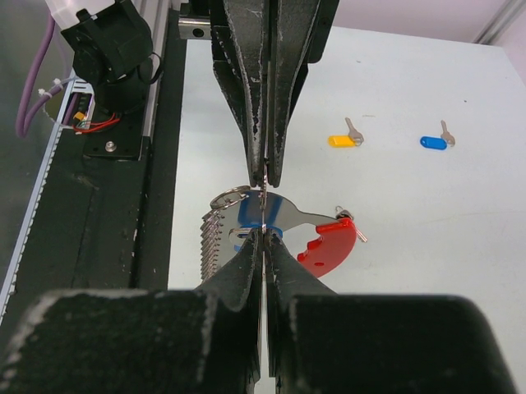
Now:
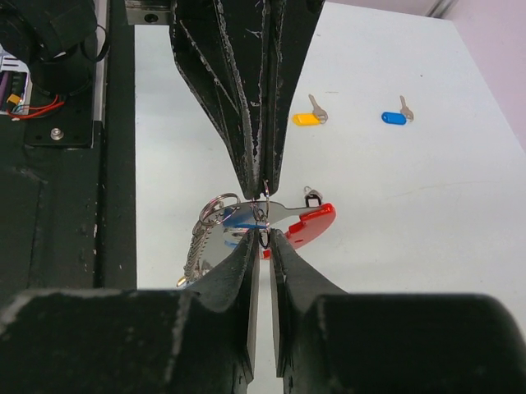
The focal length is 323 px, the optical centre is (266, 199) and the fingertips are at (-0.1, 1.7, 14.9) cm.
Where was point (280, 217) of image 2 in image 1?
[294, 222]
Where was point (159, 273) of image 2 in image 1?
[189, 279]
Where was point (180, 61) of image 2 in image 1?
[217, 67]
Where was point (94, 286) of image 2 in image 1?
[129, 285]
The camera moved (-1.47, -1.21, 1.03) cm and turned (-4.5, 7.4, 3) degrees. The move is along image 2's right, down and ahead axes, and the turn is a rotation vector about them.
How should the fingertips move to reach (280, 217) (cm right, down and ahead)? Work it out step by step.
Match in image 1: (294, 222)
Lens distortion: small
Without the rotation = (294, 222) rotated by (4.5, -7.4, -3) degrees = (253, 196)
Shift in x = 253 − 280 = -27 px
Pixels from centre = 253 − 266 = -13 px
Depth = (focal length × move right − pixels from centre × move ahead) ÷ shift = (323 × (-1.47) − (-13) × 1.03) ÷ (-27) = (-474.81 − (-13.39)) ÷ (-27) = -461.42 ÷ (-27) = 17.1 cm
Right of the camera = (x − centre x) × depth ÷ focal length = (280 − 266) × 17.1 ÷ 323 = 0.7 cm
Down from the camera = (y − centre y) × depth ÷ focal length = (217 − 199) × 17.1 ÷ 323 = 1.0 cm
Offset = (right, down, depth) − fingertips = (0.7, 1.0, 17.1) − (-0.1, 1.7, 14.9) = (0.8, -0.7, 2.2) cm
Is that point where the fingertips would close? no
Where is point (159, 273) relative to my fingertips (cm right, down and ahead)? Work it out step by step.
Match in image 1: (189, 279)
Lens distortion: small
Without the rotation = (189, 279) rotated by (4.5, -7.4, -3) degrees = (149, 260)
Shift in y = 260 − 273 = -13 px
Pixels from centre = 260 − 199 = 61 px
Depth = (focal length × move down − pixels from centre × move ahead) ÷ shift = (323 × (-1.21) − 61 × 1.03) ÷ (-13) = (-390.83 − 62.83) ÷ (-13) = -453.66 ÷ (-13) = 34.9 cm
Right of the camera = (x − centre x) × depth ÷ focal length = (159 − 266) × 34.9 ÷ 323 = -11.6 cm
Down from the camera = (y − centre y) × depth ÷ focal length = (273 − 199) × 34.9 ÷ 323 = 8.0 cm
Offset = (right, down, depth) − fingertips = (-11.6, 8.0, 34.9) − (-0.1, 1.7, 14.9) = (-11.5, 6.3, 20.0) cm
Is that point where the fingertips would close? no
